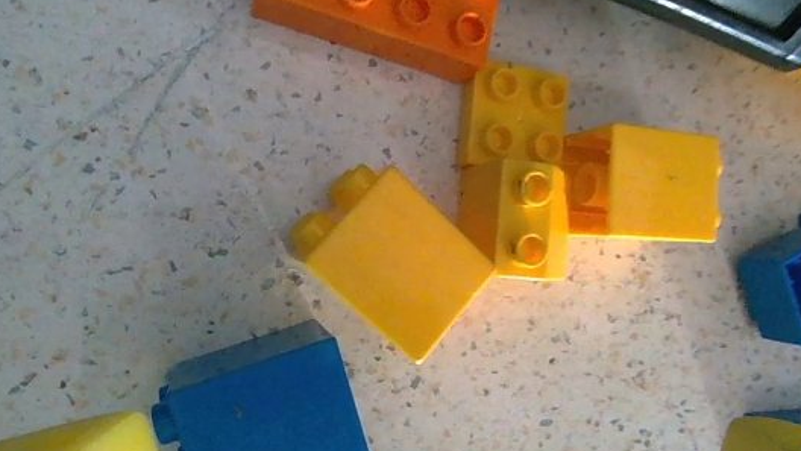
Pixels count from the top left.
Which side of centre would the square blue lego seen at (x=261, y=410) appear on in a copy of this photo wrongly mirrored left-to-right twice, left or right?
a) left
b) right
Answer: a
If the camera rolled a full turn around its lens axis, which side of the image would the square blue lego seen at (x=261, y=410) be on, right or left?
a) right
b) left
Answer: b
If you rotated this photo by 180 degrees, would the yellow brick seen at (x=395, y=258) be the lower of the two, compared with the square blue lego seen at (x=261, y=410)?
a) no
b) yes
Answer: b
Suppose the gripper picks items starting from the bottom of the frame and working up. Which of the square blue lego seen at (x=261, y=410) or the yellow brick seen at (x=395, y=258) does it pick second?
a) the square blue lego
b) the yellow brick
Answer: b
